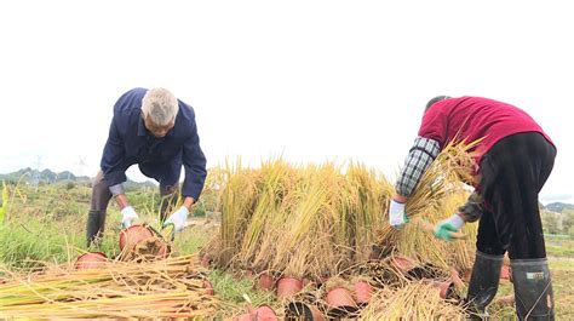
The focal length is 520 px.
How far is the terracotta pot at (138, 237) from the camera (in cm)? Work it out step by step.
Opposite edges: (119, 249), (153, 230)
True size ≈ 21.7 cm
Size in the image = √((153 - 119)² + (249 - 230)²) = 39 px
Depth = focal length × true size / size in the image = 520 × 21.7 / 39 = 289.3 cm
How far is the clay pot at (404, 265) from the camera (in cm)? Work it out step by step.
Opposite edges: (391, 258), (414, 267)
True size ≈ 15.1 cm
Size in the image = √((414 - 391)² + (267 - 258)²) = 25 px
Depth = focal length × true size / size in the image = 520 × 15.1 / 25 = 314.1 cm
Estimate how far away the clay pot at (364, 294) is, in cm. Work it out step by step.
Opposite edges: (362, 280), (362, 304)
True size ≈ 12.9 cm
Size in the image = 304 - 280 = 24 px
Depth = focal length × true size / size in the image = 520 × 12.9 / 24 = 279.5 cm
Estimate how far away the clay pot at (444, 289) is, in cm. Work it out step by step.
Opposite edges: (432, 285), (454, 285)
True size ≈ 12.2 cm
Size in the image = 454 - 432 = 22 px
Depth = focal length × true size / size in the image = 520 × 12.2 / 22 = 288.4 cm
